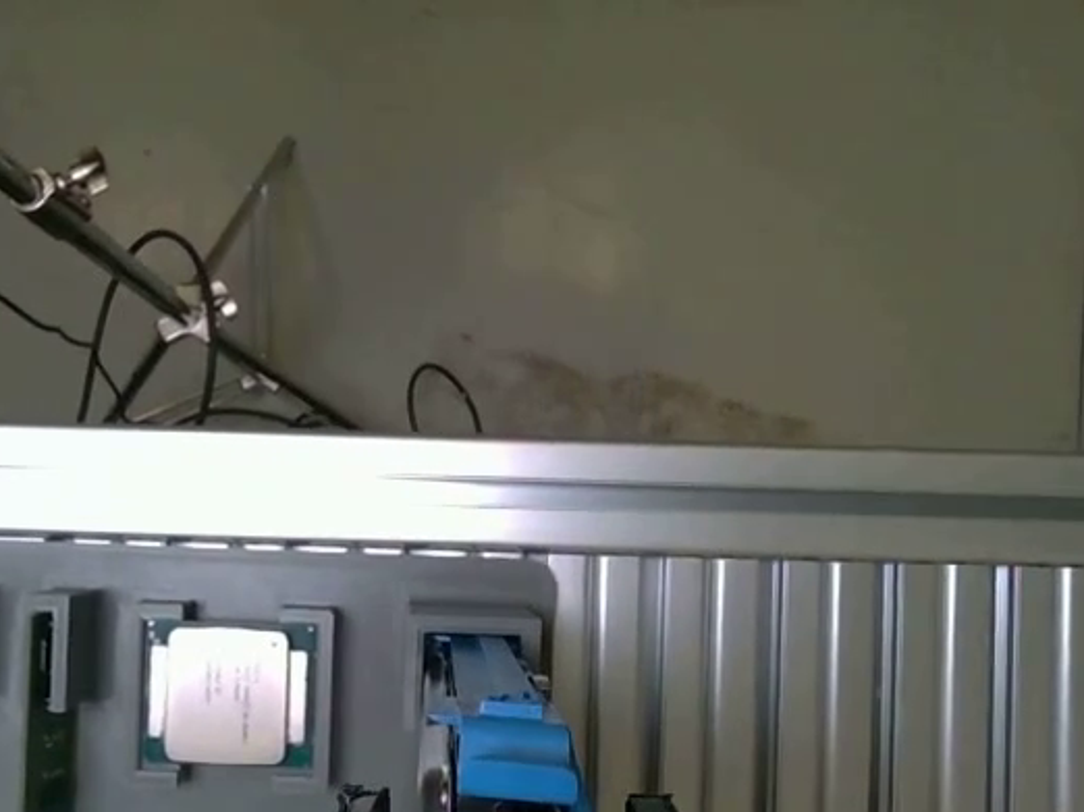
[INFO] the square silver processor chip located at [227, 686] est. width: 0.038 metres
